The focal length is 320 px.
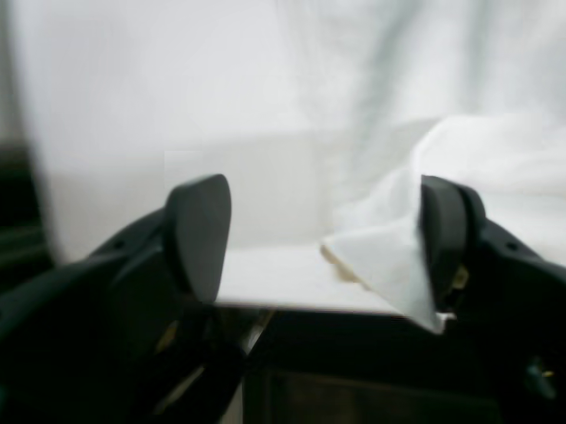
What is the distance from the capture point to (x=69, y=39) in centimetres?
28.1

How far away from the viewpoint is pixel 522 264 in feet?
0.20

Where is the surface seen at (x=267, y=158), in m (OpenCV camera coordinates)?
(-0.010, -0.040, 0.240)

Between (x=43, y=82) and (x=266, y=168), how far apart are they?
211 mm

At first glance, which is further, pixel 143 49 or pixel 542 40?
pixel 143 49

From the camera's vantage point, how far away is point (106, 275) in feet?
0.23

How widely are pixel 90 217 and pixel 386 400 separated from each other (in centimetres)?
52.3

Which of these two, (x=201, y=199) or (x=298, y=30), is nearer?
(x=201, y=199)

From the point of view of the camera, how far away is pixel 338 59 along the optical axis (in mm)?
212

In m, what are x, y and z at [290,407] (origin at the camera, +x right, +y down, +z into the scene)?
(0.016, 0.367, 0.597)

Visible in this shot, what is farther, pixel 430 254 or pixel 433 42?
pixel 433 42

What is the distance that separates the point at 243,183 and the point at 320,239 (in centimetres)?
7.2

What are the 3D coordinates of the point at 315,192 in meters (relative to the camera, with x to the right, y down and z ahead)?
(0.024, -0.014, 0.232)

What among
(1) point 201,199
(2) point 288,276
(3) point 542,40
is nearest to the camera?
(1) point 201,199

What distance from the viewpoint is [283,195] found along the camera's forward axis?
0.24 m

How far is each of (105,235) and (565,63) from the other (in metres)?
0.36

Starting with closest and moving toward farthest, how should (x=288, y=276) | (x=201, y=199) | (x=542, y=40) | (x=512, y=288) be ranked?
(x=512, y=288), (x=201, y=199), (x=542, y=40), (x=288, y=276)

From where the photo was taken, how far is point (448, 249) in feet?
0.23

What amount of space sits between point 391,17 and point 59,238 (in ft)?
1.09

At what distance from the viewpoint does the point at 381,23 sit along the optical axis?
7.87 inches

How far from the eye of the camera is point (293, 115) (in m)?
0.23

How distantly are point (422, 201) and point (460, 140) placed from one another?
13.9 cm

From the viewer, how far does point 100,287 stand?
0.07 meters
